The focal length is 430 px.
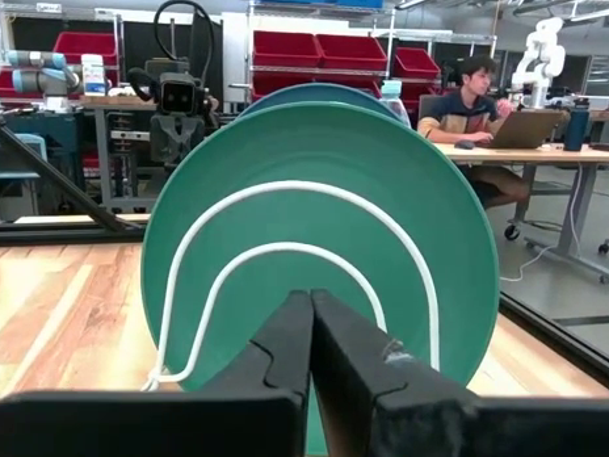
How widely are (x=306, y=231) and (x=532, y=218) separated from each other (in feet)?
11.929

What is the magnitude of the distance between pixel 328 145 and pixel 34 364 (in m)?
0.343

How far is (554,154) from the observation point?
2373mm

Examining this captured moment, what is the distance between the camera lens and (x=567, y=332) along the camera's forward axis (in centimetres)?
48.1

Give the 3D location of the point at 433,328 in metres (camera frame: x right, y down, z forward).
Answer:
(0.078, 0.061, 0.262)

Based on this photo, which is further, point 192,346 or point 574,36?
point 574,36

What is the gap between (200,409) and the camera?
3.3 centimetres

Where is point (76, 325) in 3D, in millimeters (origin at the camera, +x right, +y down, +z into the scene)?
(-255, 108, 450)

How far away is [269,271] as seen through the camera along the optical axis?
0.278m

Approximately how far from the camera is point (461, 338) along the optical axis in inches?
10.96

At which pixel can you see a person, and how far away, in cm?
(474, 104), 271.7 cm

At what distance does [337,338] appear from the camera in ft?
0.253

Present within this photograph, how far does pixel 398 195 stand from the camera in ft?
0.914

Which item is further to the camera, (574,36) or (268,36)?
(574,36)

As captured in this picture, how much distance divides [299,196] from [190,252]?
8.4 cm

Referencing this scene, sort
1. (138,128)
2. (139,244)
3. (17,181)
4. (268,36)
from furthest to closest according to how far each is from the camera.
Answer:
1. (268,36)
2. (17,181)
3. (139,244)
4. (138,128)

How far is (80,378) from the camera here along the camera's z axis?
365 millimetres

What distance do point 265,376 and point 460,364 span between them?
0.248 m
